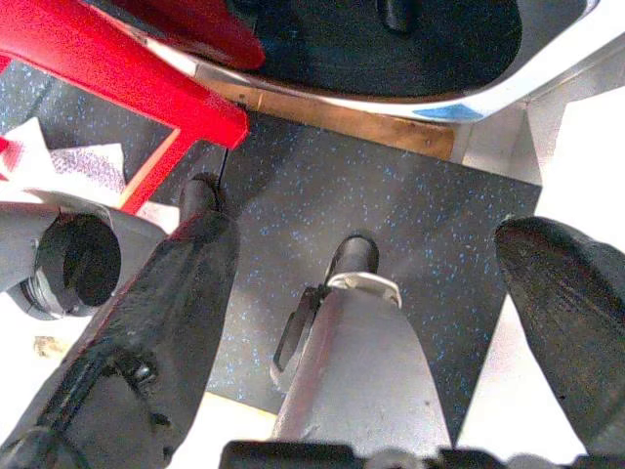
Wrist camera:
> What's the distance to the dark speckled floor @ [391, 187] from the camera position?
Approximately 60.4cm
> nearer the camera? the spot at pixel [256, 245] or the spot at pixel [36, 272]
The spot at pixel [36, 272]
> How far away from the viewer does the spot at pixel [326, 110] sit?
Approximately 67.1cm
> The spot at pixel [400, 326] is how far from the camera?
Approximately 21.3cm
> Please report the distance between the lens and the spot at pixel [251, 307].
Approximately 64.0cm
